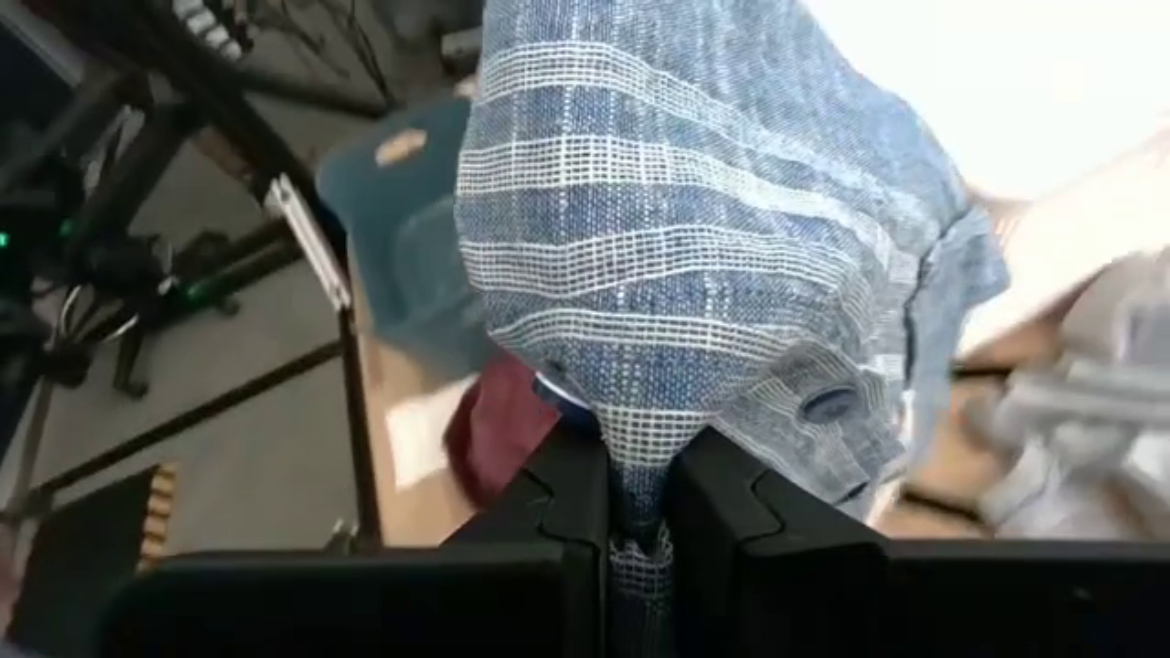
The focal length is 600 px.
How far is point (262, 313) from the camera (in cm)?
207.2
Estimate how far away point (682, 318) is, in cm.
8.5
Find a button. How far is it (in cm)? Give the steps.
Pixel: (827, 404)
Opposite edges: (803, 416), (858, 394)
Apparent span = √((858 − 803)² + (416 − 394)²) = 59 px
True span ≈ 1.1 cm
Distance from the camera = focal length × true span / apparent span = 600 × 1.1 / 59 = 11.2 cm
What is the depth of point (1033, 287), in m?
0.43
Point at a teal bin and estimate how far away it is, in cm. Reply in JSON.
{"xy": [388, 200], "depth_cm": 65.9}
